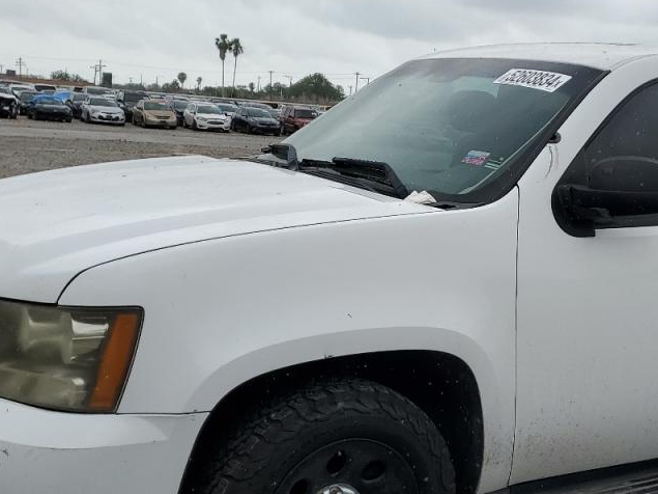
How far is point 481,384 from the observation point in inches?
125

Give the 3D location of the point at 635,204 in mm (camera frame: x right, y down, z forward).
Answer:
(933, -128, 3154)

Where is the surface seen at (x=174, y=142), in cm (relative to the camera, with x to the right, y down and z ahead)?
(-490, -335, 3511)

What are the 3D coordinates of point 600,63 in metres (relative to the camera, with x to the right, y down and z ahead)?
(0.93, -0.63, 3.58)

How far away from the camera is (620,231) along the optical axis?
335 cm

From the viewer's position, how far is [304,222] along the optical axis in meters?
2.95

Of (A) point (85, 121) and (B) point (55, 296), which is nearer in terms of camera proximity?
(B) point (55, 296)

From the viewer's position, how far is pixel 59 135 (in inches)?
1367

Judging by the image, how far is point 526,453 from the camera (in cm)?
333

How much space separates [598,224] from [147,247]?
1408 millimetres

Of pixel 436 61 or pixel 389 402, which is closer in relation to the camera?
pixel 389 402

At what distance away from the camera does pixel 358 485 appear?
10.0 feet

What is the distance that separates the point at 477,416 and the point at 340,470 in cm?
47

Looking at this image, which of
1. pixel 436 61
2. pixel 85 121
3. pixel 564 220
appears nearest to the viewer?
pixel 564 220

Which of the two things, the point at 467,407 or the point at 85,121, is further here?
the point at 85,121

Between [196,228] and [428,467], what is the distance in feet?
3.18

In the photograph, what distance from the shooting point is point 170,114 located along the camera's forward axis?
48.6 metres

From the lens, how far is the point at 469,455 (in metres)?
3.28

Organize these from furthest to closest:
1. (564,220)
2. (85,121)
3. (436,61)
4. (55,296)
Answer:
(85,121) → (436,61) → (564,220) → (55,296)

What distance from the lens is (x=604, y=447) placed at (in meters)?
3.48

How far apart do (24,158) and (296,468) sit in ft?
66.5

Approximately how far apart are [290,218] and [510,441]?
1.00 metres

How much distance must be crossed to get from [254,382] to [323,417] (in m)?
0.22
